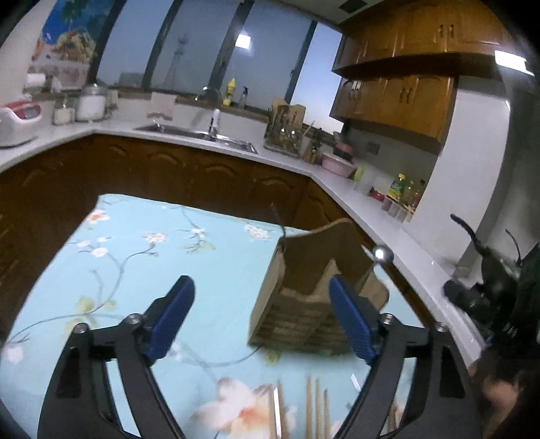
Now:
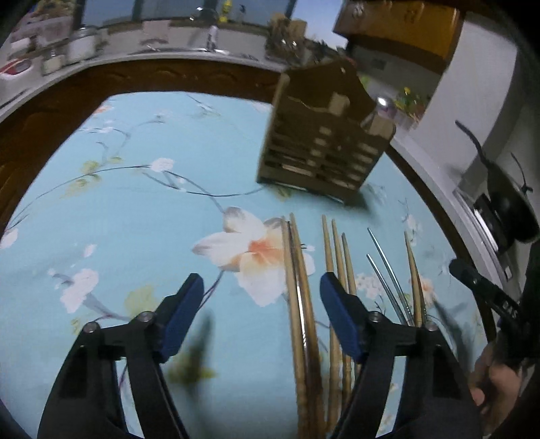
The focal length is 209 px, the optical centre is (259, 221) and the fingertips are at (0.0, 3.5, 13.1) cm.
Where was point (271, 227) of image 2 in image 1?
[259, 395]
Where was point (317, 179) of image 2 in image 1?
[305, 344]
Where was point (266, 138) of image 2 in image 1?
[259, 313]
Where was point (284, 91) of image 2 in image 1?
[279, 283]
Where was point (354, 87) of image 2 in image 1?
[353, 252]
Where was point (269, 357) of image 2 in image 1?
out of view
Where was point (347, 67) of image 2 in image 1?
[347, 233]
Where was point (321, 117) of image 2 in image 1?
[312, 305]
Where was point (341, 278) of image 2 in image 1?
[318, 430]
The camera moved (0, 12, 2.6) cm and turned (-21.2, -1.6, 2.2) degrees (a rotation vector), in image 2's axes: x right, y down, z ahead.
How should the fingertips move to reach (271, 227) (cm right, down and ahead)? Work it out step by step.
Same point in image 1: (259, 395)
Lens distortion: too large to triangulate
Depth by eye ≈ 22.3 cm
Right of the camera = (x - centre x) · depth / focal length = (271 - 259) · 22.3 / 209 = 1.3 cm
Down from the camera = (y - centre y) · depth / focal length = (227 - 221) · 22.3 / 209 = 0.6 cm
From the fingertips = (right, down, depth) - fingertips = (1.3, 0.6, 22.3) - (0.0, 3.5, 13.1) = (1.3, -2.9, 9.2) cm
Between the fingers? no
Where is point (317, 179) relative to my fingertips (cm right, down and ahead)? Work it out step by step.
Same point in image 1: (305, 344)
Lens distortion: too large to triangulate
Depth by eye ≈ 26.2 cm
Right of the camera ≈ 7.5 cm
Down from the camera ≈ -5.5 cm
From the fingertips = (right, down, depth) - fingertips = (7.5, -5.5, 26.2) - (0.0, 3.5, 13.1) = (7.5, -9.0, 13.1) cm
Between the fingers? no
